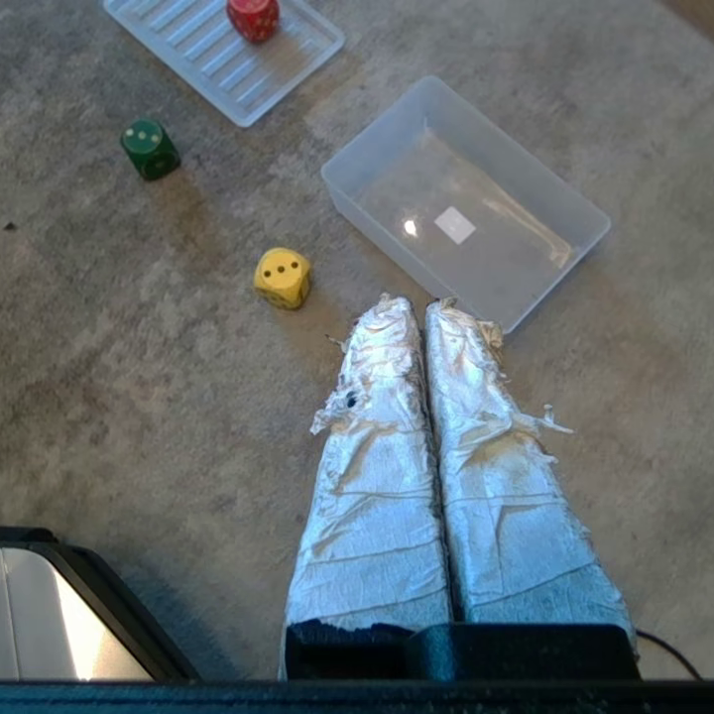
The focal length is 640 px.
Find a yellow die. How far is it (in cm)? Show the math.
Pixel: (283, 276)
Edges: (257, 264), (309, 290)
Size in the image = √((309 - 257)² + (290 - 264)²) = 58 px
Actual size ≈ 6.2 cm
Distance from the camera = focal length × actual size / size in the image = 640 × 6.2 / 58 = 68.4 cm
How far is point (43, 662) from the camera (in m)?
0.399
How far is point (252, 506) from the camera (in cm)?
65.9
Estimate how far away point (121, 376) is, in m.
0.693
